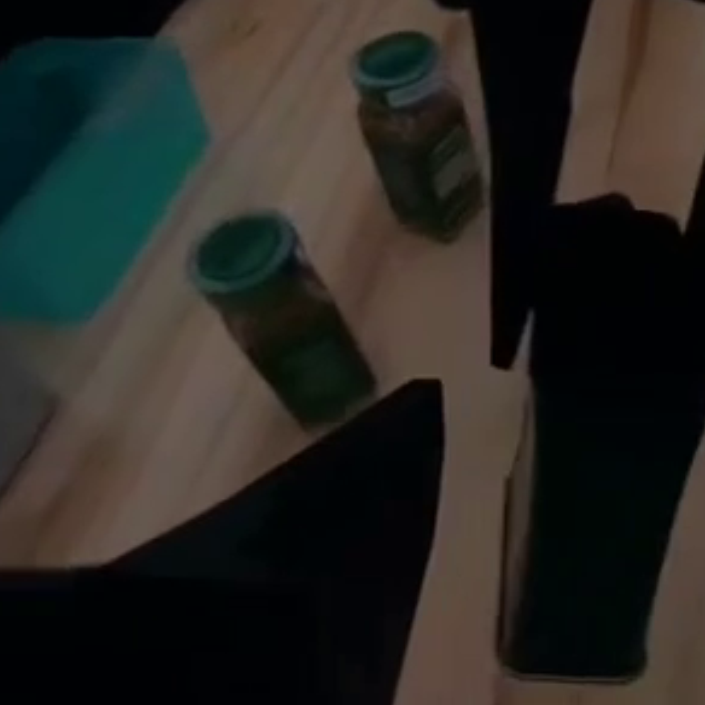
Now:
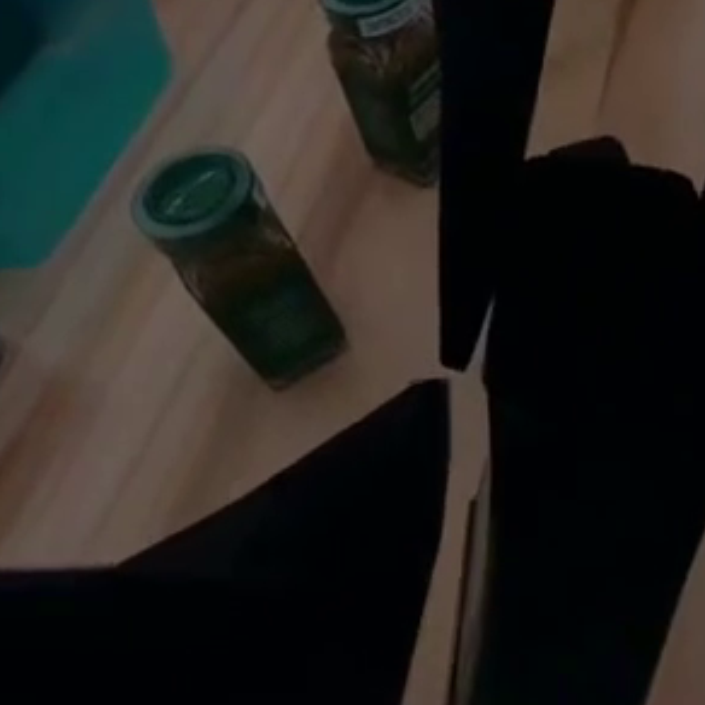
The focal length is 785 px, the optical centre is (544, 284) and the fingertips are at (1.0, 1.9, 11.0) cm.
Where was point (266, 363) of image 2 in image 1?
[303, 407]
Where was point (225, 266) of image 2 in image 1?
[269, 318]
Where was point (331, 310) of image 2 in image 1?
[363, 358]
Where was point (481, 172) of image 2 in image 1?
[520, 213]
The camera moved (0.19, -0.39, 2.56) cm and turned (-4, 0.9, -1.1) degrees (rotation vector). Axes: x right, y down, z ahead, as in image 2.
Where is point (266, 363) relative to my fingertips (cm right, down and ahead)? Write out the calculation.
Same point in image 1: (303, 407)
Lens distortion: small
With the camera's turn undone = (303, 407) rotated by (4, -0.9, 1.1) degrees = (290, 347)
Shift in x = 290 − 266 = 24 px
Pixels from centre = 290 − 544 = -254 px
Depth = (focal length × move right − pixels from centre × move ahead) ÷ shift = (785 × 0.19 − (-254) × 2.56) ÷ 24 = (149.15 − (-650.24)) ÷ 24 = 799.39 ÷ 24 = 33.3 cm
Right of the camera = (x − centre x) × depth ÷ focal length = (266 − 544) × 33.3 ÷ 785 = -11.8 cm
Down from the camera = (y − centre y) × depth ÷ focal length = (363 − 284) × 33.3 ÷ 785 = 3.4 cm
Offset = (right, down, depth) − fingertips = (-11.8, 3.4, 33.3) − (1.0, 1.9, 11.0) = (-12.8, 1.5, 22.3) cm
Is that point where the fingertips would close? no
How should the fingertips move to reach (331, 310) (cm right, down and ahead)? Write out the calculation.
Same point in image 1: (363, 358)
Lens distortion: small
With the camera's turn undone = (363, 358) rotated by (4, -0.9, 1.1) degrees = (350, 300)
Shift in x = 350 − 331 = 19 px
Pixels from centre = 350 − 544 = -194 px
Depth = (focal length × move right − pixels from centre × move ahead) ÷ shift = (785 × 0.19 − (-194) × 2.56) ÷ 19 = (149.15 − (-496.64)) ÷ 19 = 645.79 ÷ 19 = 34.0 cm
Right of the camera = (x − centre x) × depth ÷ focal length = (331 − 544) × 34.0 ÷ 785 = -9.2 cm
Down from the camera = (y − centre y) × depth ÷ focal length = (310 − 284) × 34.0 ÷ 785 = 1.1 cm
Offset = (right, down, depth) − fingertips = (-9.2, 1.1, 34.0) − (1.0, 1.9, 11.0) = (-10.2, -0.8, 23.0) cm
Is that point where the fingertips would close? no
